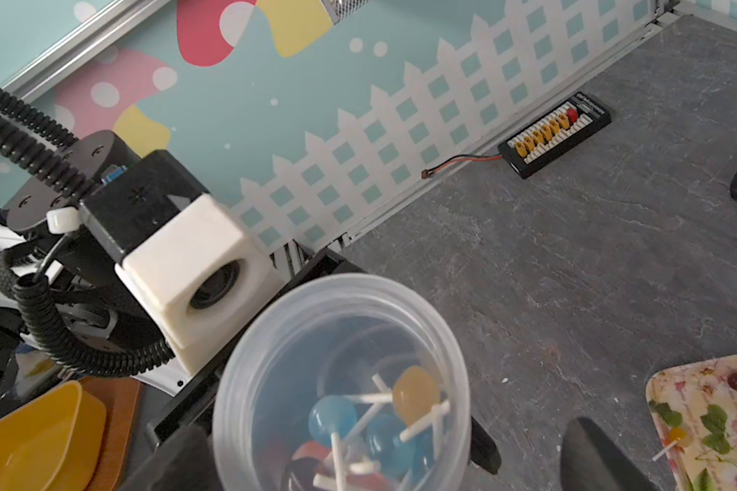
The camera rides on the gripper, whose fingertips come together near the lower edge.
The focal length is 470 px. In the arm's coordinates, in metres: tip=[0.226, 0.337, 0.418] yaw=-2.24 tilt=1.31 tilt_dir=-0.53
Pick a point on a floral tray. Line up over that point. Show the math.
Floral tray: pixel (681, 392)
Where the gripper would land: below the image
Error right in the image ≈ 0.111 m
Error up in the image ≈ 0.162 m
Image right, in the arm's axes = (cos(yaw), sin(yaw)) = (cos(-2.24), sin(-2.24)) = (-0.620, -0.784)
Image up, in the arm's axes = (-sin(yaw), cos(yaw)) = (0.784, -0.620)
Move = error right * image right + error up * image up = 0.111 * (-0.620, -0.784) + 0.162 * (0.784, -0.620) = (0.058, -0.187) m
Target = tip + move = (0.226, 0.337) + (0.058, -0.187) = (0.284, 0.150) m
Length of the move = sqrt(0.058^2 + (-0.187)^2) = 0.196 m
Lined up to begin with (within 0.02 m)? 0.196 >= 0.02, so no
